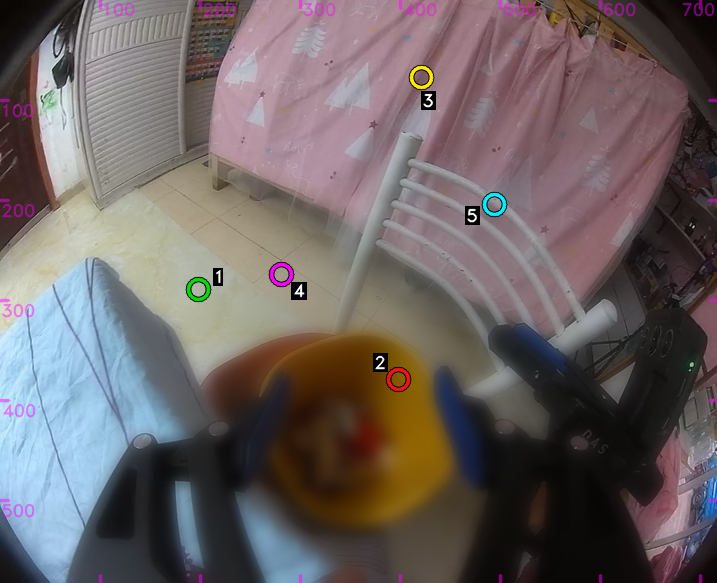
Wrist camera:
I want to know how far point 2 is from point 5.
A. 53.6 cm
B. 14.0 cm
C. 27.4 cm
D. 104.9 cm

C

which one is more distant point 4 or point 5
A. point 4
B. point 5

A

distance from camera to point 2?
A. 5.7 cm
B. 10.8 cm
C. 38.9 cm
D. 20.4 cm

C

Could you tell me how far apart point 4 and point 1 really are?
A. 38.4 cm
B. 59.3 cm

A

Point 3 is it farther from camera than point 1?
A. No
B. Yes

A

